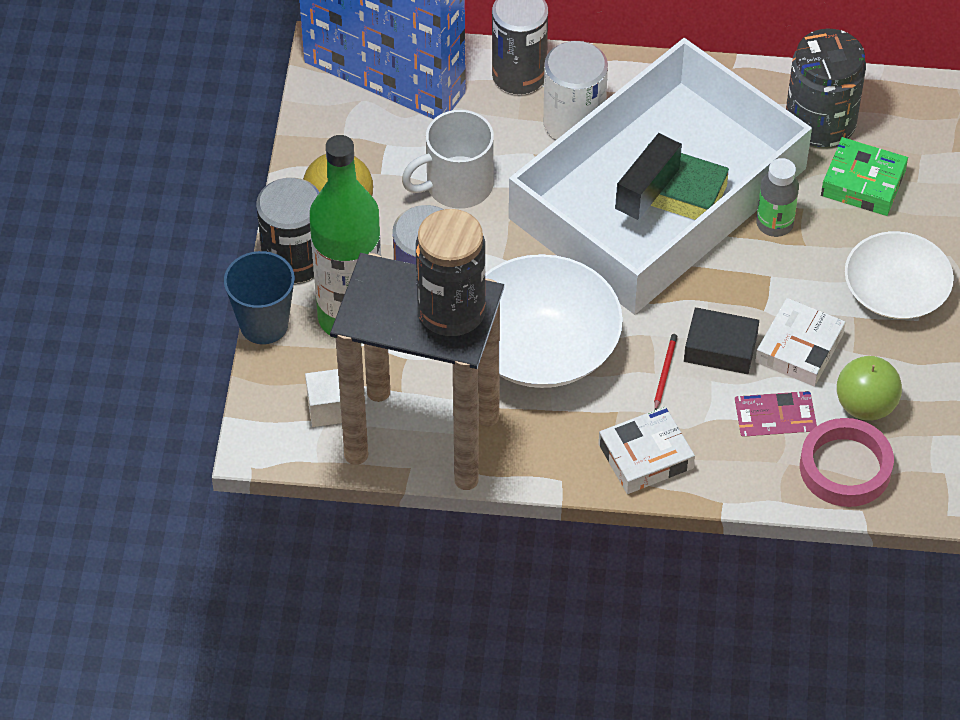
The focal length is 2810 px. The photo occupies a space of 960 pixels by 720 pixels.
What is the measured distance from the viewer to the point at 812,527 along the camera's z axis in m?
3.046

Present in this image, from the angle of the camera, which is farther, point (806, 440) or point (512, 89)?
point (512, 89)

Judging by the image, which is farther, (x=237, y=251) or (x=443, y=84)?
(x=237, y=251)

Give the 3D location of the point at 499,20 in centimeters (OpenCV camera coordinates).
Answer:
(2.3, -39.9, 330.8)

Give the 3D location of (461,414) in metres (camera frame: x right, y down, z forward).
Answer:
(-0.019, 0.057, 2.955)

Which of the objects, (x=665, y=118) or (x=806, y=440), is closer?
(x=806, y=440)

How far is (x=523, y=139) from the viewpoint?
11.023 feet

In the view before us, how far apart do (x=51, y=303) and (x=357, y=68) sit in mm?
867

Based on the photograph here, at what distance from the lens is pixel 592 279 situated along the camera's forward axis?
10.434 ft

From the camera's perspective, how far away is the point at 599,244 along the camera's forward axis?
317.4 cm

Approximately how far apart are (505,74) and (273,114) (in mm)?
954

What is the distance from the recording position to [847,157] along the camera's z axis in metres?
3.306

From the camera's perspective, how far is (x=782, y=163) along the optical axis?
3210mm

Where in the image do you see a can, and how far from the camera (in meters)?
(519,45), 3.322 meters

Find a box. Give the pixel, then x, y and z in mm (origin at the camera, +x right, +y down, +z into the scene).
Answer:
[646,450], at (182, 99, 3070)

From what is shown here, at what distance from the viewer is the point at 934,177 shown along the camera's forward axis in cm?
332.5

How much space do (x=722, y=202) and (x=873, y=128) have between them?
270 mm

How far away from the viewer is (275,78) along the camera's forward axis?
4.303 m

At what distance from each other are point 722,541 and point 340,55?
2.970 feet
